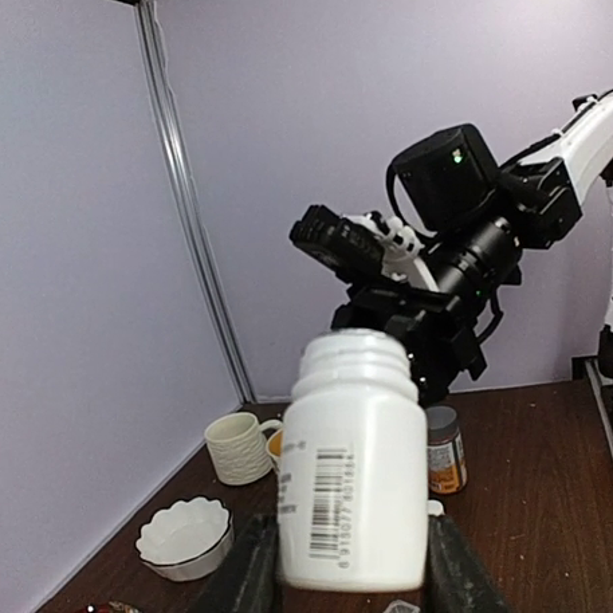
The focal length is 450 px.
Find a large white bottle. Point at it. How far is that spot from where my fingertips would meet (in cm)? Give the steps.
Where the fingertips would meet: at (351, 539), depth ≈ 9.3 cm
Large white bottle: at (353, 458), depth ≈ 8.1 cm
Forward = object depth - fingertip depth = 8.1 - 9.3 = -1.2 cm
Right of the fingertips ≈ 0.0 cm
Down from the fingertips ≈ -2.4 cm
Straight-line distance = sqrt(forward^2 + right^2 + down^2) = sqrt((-1.2)^2 + 0.0^2 + (-2.4)^2) = 2.7 cm
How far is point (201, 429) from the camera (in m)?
0.87
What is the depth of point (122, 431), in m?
0.69
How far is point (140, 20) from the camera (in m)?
0.81
